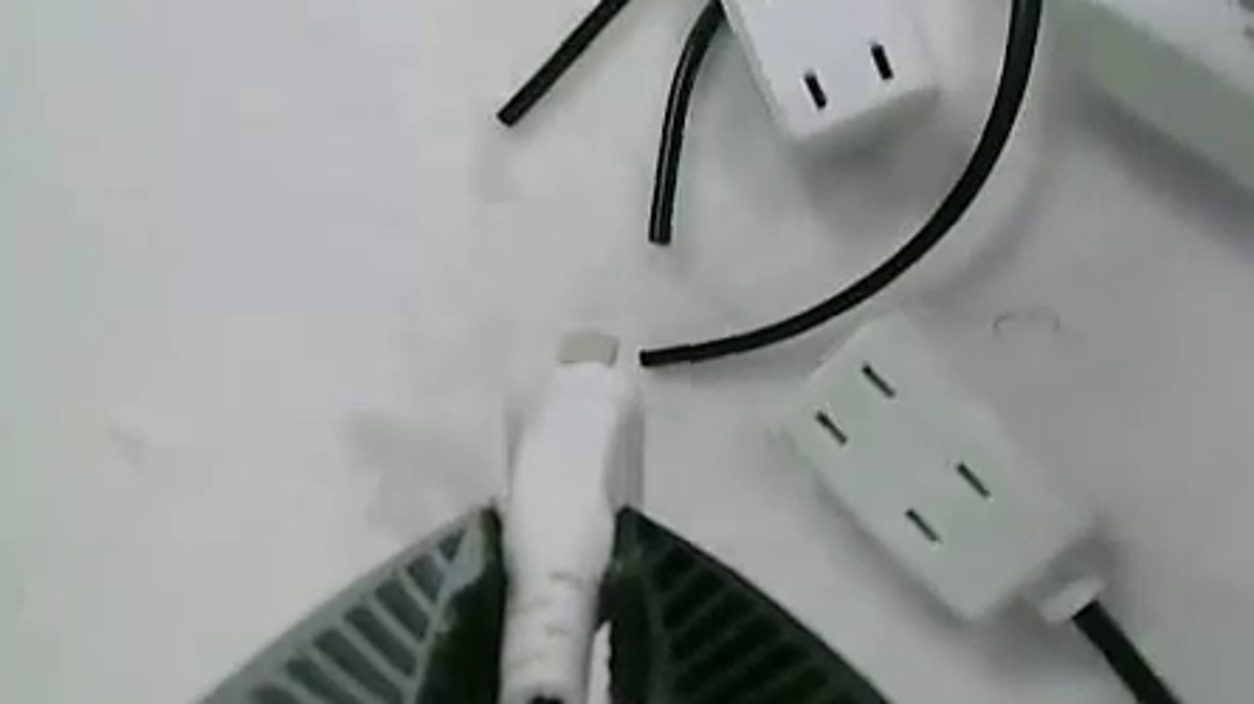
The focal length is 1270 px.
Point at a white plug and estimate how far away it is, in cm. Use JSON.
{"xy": [579, 435], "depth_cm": 12.9}
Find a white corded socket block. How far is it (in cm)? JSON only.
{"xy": [1235, 46], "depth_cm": 19.4}
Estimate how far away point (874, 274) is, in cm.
22.9
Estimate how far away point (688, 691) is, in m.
0.102
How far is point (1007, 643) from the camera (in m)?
0.221
